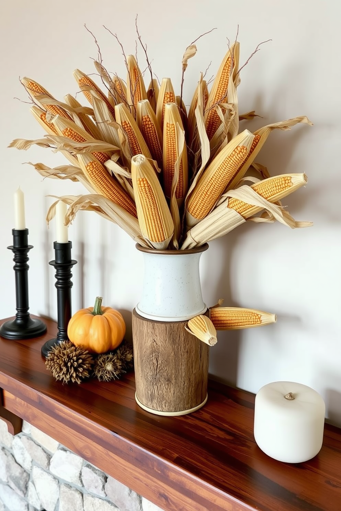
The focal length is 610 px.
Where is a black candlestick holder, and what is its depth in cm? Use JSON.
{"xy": [62, 292], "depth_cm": 151.2}
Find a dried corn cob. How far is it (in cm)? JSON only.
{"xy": [220, 89], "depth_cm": 111.1}
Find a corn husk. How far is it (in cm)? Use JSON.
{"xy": [235, 219], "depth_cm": 110.8}
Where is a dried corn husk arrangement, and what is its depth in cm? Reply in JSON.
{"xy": [162, 158], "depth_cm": 115.6}
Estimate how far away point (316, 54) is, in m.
1.122
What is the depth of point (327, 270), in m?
1.156
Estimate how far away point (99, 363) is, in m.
1.375
